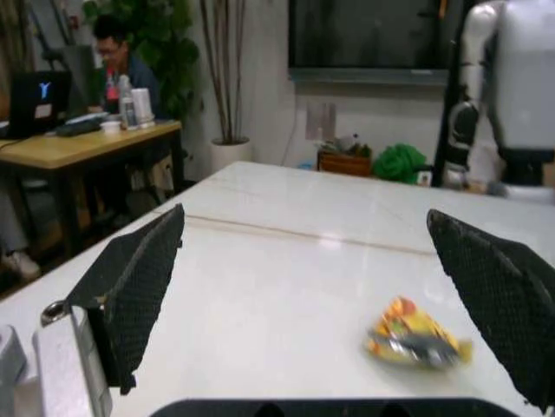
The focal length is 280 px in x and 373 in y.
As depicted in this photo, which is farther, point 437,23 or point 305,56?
point 305,56

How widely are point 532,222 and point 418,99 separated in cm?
173.6

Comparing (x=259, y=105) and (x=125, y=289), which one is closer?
(x=125, y=289)

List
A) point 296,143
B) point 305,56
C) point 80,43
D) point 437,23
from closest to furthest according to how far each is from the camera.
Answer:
1. point 437,23
2. point 305,56
3. point 296,143
4. point 80,43

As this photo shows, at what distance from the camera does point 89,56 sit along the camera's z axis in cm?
288.7

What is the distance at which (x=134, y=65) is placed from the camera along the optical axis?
1.943 m

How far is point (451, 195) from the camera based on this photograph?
2.328ft

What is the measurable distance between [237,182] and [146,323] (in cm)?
72.2

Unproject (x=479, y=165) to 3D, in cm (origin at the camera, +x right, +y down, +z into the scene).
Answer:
(148.5, -23.7, 202.5)

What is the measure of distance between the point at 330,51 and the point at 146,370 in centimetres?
221.0

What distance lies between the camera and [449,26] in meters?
1.854

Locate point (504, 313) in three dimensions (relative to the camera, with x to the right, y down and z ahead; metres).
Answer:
(0.068, 0.023, 0.083)

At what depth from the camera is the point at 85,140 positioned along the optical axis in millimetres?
1374

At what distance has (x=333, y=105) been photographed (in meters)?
1.849

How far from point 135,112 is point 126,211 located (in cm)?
80.9

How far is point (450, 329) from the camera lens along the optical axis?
1.181 ft

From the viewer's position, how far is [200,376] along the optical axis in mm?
310
